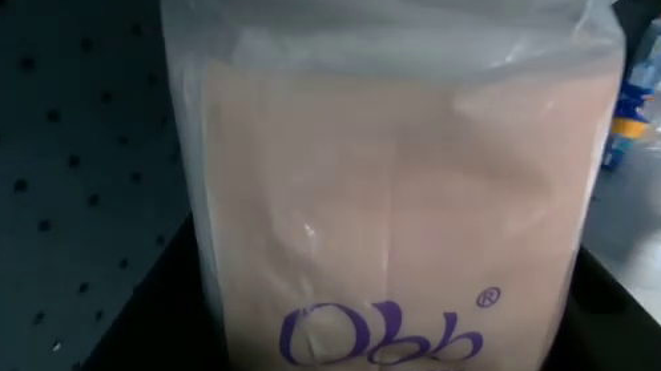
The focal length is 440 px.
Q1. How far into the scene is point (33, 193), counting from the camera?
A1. 217 millimetres

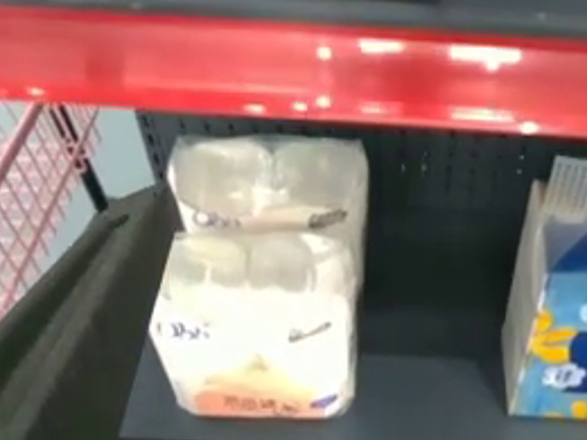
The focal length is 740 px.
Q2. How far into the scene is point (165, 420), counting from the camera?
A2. 659 millimetres

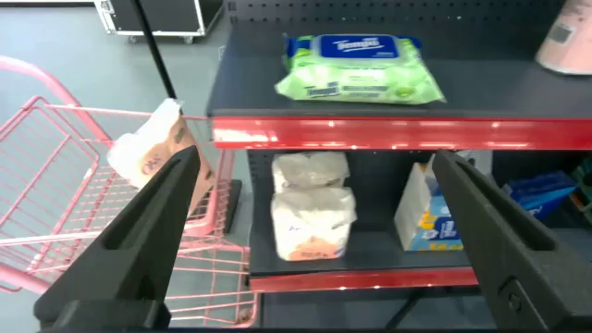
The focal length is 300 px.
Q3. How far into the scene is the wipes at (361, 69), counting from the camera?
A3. 359 millimetres

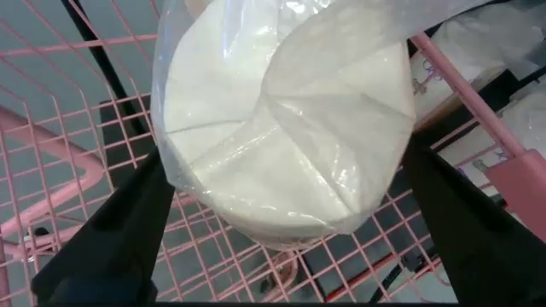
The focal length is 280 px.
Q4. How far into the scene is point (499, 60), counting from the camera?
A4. 303 millimetres

